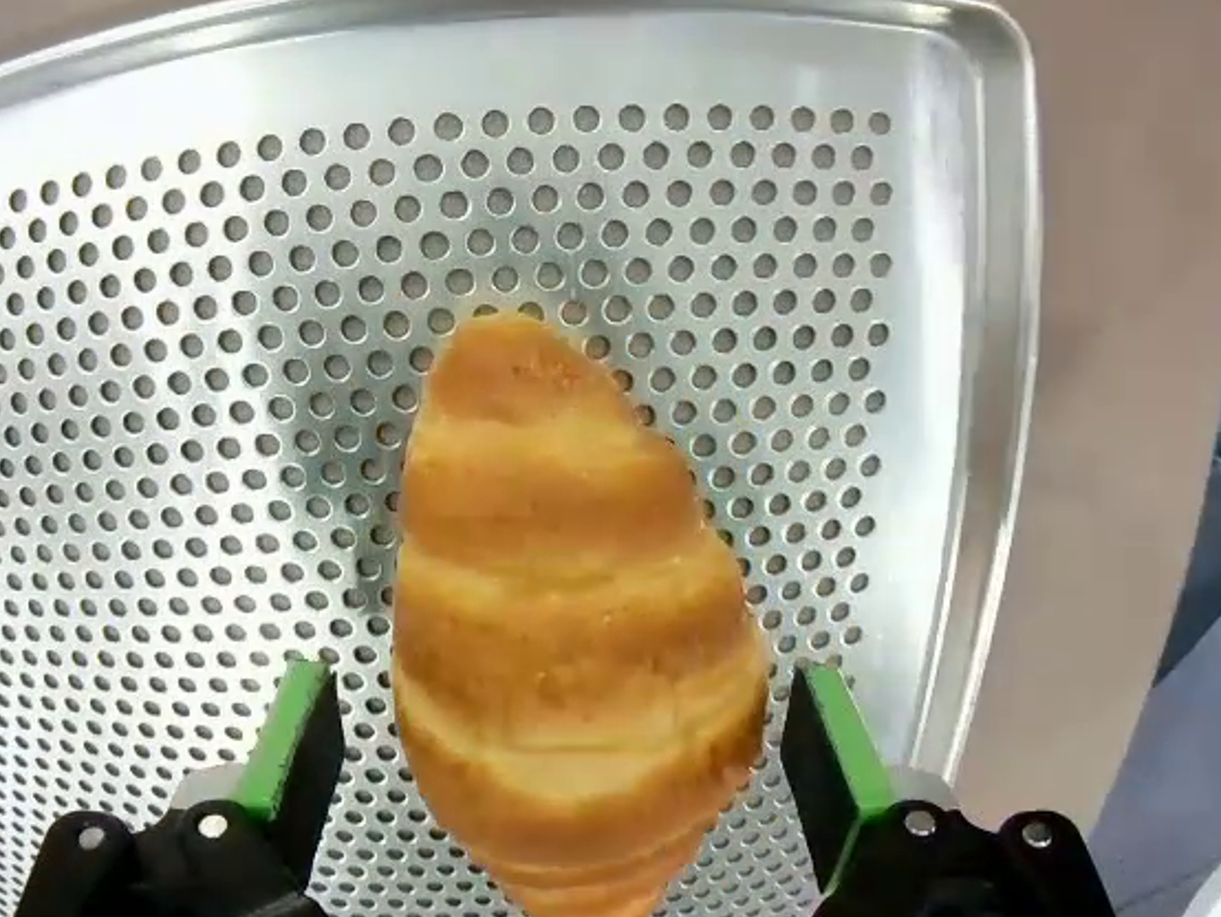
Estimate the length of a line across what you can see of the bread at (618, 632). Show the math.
Physical size ≈ 6.4 cm
Edge pixels: (393, 632), (761, 632)
Size in the image = 761 - 393 = 368 px
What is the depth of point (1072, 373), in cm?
15.6
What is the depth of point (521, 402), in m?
0.119
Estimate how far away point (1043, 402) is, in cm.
15.8
